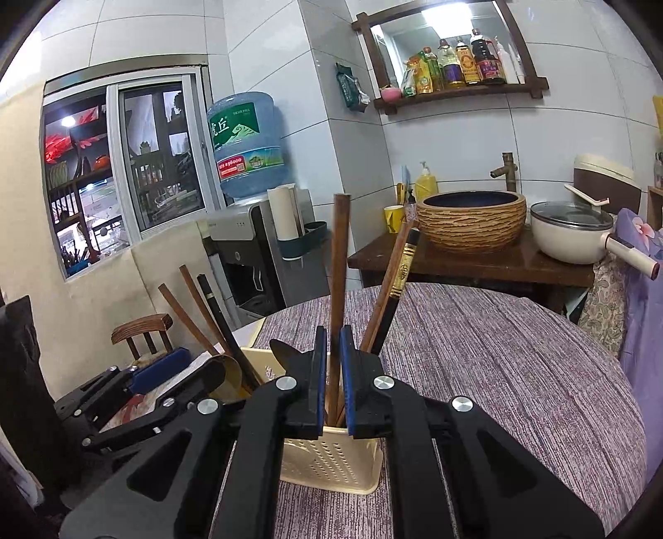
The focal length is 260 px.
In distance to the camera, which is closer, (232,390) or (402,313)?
(232,390)

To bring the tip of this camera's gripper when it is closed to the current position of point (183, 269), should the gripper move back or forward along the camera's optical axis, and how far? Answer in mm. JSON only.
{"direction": "forward", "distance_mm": 72}

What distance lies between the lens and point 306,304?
60.0 centimetres

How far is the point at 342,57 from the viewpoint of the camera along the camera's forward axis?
0.781 meters

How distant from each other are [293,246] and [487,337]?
1.994 feet

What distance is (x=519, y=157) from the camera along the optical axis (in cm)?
72.7

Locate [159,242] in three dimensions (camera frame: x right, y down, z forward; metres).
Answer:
(-0.651, -0.098, 0.800)

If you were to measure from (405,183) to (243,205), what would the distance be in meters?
0.679

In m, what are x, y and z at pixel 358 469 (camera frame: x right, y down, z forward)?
(0.021, 0.161, 0.156)

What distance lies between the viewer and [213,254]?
0.982 meters

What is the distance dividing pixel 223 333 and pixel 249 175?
0.712 m

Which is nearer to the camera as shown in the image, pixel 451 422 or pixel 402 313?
pixel 451 422

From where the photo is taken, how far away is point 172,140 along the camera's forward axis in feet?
2.771

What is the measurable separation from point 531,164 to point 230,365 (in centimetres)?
111.7

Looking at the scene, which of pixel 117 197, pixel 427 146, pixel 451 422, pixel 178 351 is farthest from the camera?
pixel 427 146

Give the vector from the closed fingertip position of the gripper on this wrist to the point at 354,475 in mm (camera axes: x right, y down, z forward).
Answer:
(18, 140, 35)

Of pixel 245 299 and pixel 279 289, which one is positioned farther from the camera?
pixel 245 299

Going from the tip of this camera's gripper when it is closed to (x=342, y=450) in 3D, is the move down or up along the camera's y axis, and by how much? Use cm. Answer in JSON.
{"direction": "down", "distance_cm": 8.5}

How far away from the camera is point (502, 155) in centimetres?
77.0

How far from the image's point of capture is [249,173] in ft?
2.569

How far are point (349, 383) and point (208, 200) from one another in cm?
109.2

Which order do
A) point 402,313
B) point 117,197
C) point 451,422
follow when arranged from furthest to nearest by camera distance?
1. point 117,197
2. point 402,313
3. point 451,422

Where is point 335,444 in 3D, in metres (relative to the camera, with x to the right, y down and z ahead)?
(0.002, 0.112, 0.135)

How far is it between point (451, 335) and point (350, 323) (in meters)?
0.197

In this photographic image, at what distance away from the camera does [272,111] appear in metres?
0.788

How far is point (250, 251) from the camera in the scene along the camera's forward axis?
819mm

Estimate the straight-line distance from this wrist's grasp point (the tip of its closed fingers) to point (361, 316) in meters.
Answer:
0.390
